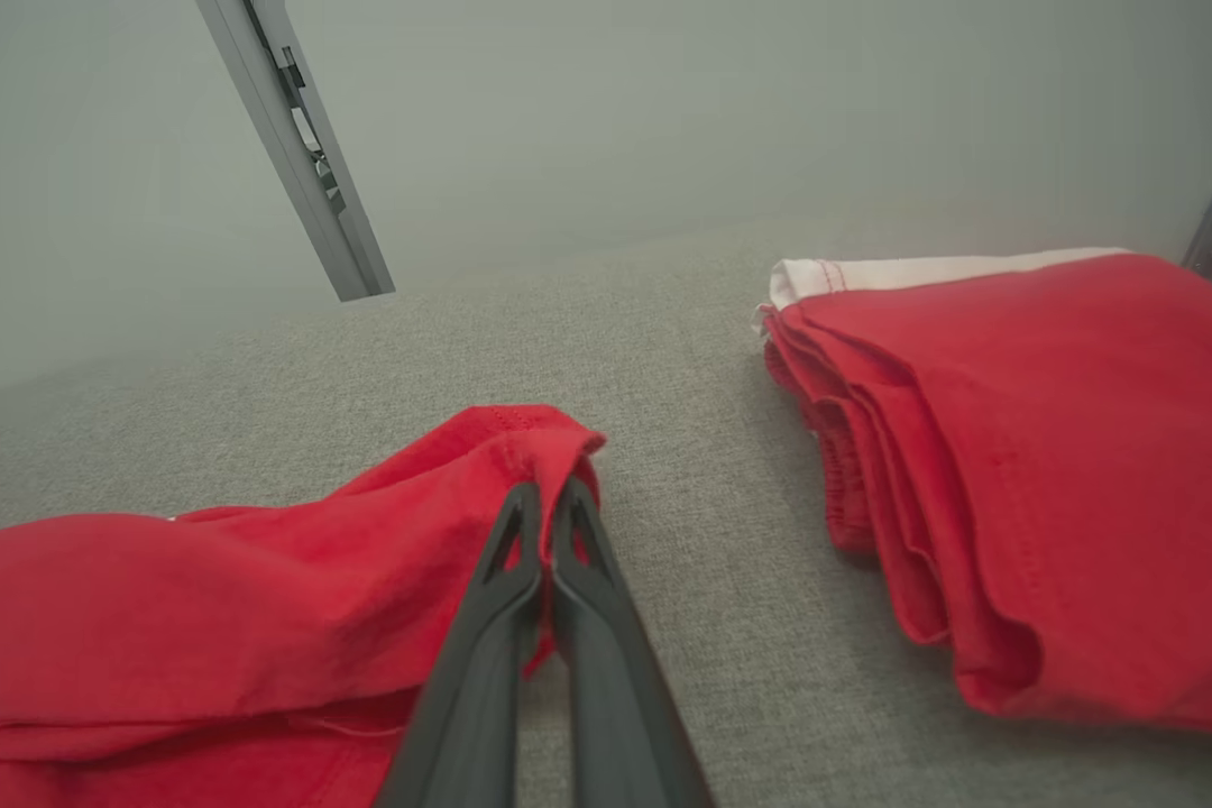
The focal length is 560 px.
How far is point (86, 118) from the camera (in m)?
0.545
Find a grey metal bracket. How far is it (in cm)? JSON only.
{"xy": [253, 31], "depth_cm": 50.7}
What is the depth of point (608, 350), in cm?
25.3
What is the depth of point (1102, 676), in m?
0.084
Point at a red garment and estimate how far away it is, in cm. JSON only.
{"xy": [1030, 400], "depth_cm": 12.6}
